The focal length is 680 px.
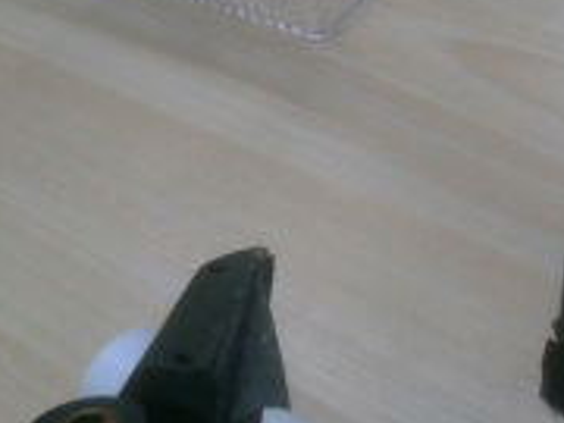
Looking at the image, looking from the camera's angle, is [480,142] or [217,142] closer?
[480,142]

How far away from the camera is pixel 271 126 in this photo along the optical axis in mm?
212

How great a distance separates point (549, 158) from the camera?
0.183 metres

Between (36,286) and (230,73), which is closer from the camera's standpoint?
(36,286)

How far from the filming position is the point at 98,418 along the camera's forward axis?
67 mm

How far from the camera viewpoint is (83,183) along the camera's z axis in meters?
0.214

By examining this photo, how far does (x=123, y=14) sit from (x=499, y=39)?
5.38 inches

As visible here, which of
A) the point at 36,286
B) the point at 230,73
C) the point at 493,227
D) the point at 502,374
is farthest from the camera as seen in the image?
the point at 230,73

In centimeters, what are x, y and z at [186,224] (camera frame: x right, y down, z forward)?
(-2.6, 0.4, 19.6)

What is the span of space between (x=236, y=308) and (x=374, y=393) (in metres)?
0.082

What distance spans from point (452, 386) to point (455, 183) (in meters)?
0.059

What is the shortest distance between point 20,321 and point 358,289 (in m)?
0.091

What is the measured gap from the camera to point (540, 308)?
0.157 metres

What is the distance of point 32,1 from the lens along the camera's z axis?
280 millimetres

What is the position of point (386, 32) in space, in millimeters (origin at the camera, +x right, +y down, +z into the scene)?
(35, -59, 227)

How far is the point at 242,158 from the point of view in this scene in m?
0.207

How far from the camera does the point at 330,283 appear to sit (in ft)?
0.572

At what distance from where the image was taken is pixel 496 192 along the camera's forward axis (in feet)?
0.591

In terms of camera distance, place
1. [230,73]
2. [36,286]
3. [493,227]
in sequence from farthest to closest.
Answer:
[230,73] > [36,286] > [493,227]

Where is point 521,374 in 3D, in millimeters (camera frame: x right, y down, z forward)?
(55, 37, 149)

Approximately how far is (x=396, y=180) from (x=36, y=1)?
0.171 metres

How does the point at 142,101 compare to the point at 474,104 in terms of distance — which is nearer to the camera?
the point at 474,104
